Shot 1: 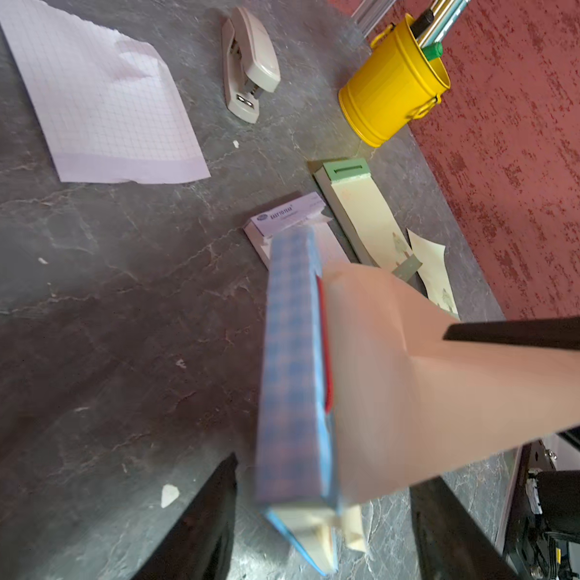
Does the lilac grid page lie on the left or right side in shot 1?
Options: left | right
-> left
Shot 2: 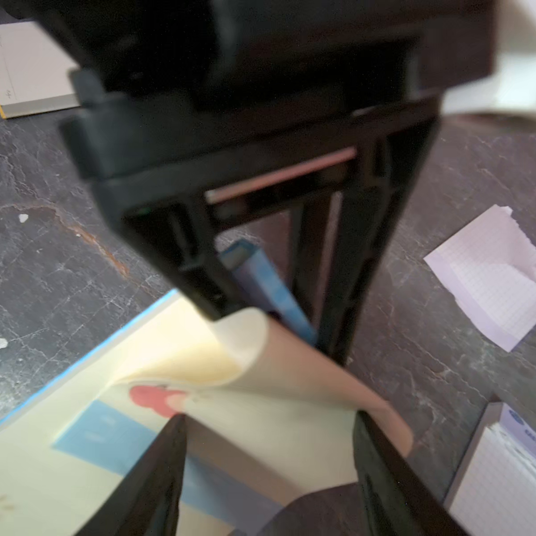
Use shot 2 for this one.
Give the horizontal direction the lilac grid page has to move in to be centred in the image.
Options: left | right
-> left
